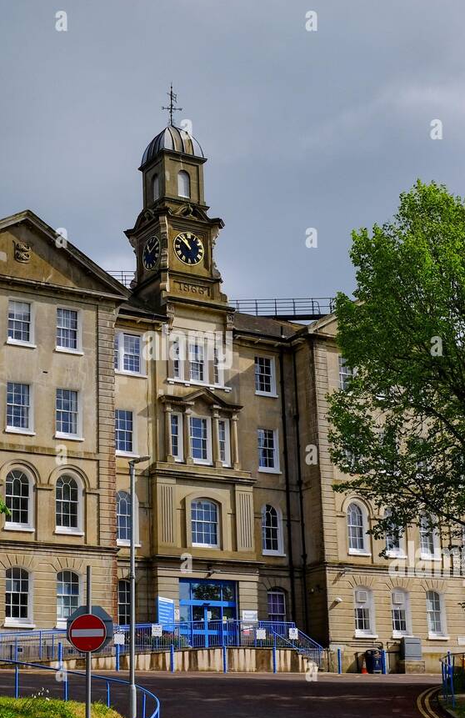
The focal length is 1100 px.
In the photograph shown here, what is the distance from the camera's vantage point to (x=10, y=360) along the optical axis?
43.2 metres

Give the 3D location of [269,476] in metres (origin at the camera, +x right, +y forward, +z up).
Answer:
(1.76, 52.18, -5.60)

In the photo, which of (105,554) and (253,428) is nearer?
(105,554)

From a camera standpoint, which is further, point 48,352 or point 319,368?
point 319,368

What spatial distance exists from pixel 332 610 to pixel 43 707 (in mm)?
30359

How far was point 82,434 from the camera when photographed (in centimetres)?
4435

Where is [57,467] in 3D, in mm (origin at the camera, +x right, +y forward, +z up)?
(-6931, 43158, -4301)

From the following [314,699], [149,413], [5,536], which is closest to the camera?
[314,699]

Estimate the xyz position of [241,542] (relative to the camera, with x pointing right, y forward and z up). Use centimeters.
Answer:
(39, 4934, -828)

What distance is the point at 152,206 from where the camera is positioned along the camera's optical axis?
174 ft

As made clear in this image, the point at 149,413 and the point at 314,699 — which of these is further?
the point at 149,413

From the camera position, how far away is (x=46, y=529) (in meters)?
42.2

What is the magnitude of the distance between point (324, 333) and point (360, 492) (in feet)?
60.4

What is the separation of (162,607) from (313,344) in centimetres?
1536

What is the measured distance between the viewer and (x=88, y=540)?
43260mm

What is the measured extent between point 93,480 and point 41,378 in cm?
465

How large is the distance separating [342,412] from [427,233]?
655 centimetres

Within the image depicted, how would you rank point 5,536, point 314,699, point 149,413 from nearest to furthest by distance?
point 314,699, point 5,536, point 149,413

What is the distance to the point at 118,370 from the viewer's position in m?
48.2

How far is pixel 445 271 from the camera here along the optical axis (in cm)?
3498

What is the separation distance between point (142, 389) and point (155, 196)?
34.3ft

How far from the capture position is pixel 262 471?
170 ft

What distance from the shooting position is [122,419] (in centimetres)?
4764
